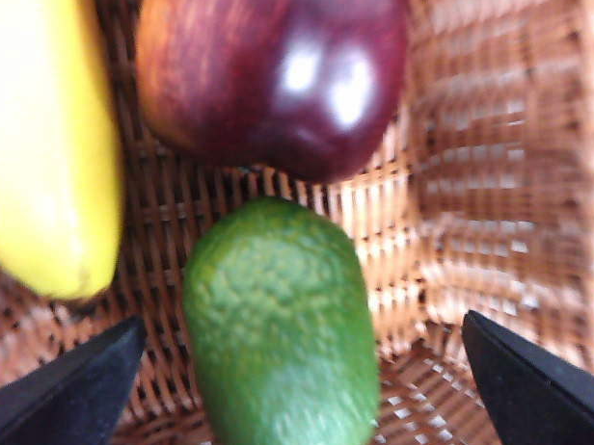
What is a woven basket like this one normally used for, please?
It is normally used for holding, storing or carrying things such as fruit.
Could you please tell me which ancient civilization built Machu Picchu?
Machu Picchu was built by the Inca civilization in the fifteenth century.
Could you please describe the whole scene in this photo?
A close-up view looks into a brown woven basket holding a green item that looks like an avocado, a shiny dark purple-red fruit and a bright yellow item. Two dark gripper fingers reach in from the lower left and lower right edges. The picture is somewhat blurry, and the yellow item is partly overexposed.
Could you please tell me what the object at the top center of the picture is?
A shiny, dark purple-red fruit
Where along the depth axis is the point at (47, 142), counting from the camera? A rough figure will do. Use a full sentence.
The range from the camera to the point at (47, 142) is 0.10 m.
For this image, is the avocado at (278, 326) less than 0.2 m away from the camera? (yes/no)
Yes
